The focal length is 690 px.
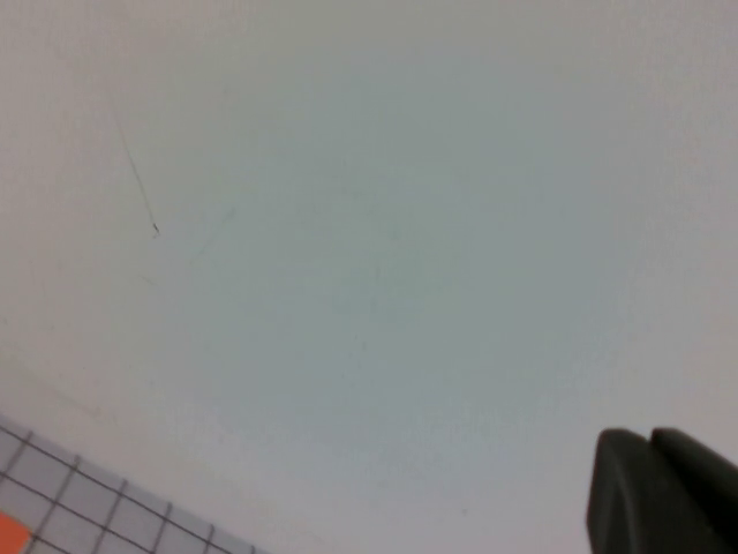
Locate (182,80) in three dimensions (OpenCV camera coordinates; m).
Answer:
(-0.101, -0.117, 0.399)

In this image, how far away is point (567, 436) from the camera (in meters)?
0.54

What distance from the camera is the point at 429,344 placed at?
49.6 cm

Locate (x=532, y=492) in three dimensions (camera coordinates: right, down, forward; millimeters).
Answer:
(143, 172, 581)

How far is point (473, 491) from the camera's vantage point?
23.09 inches

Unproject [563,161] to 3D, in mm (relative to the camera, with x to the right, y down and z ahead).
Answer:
(114, -70, 394)

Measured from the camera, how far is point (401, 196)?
422mm

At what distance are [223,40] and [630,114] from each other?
0.729 feet

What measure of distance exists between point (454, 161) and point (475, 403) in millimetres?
205

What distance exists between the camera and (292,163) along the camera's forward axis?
1.386ft

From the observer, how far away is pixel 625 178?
0.40 meters

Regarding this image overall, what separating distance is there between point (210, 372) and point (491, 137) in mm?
283

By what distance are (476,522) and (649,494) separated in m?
0.55

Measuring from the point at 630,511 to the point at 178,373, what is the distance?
489 mm

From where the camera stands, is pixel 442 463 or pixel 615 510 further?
pixel 442 463

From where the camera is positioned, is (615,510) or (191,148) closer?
(615,510)

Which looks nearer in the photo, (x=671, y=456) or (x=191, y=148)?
(x=671, y=456)

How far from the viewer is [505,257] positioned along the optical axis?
1.443ft

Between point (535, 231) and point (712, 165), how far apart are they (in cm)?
10.0

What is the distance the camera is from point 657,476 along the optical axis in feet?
0.31

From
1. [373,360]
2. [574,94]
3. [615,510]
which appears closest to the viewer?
[615,510]

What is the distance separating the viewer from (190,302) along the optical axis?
0.50 metres

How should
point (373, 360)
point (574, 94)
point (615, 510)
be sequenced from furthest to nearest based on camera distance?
point (373, 360) → point (574, 94) → point (615, 510)
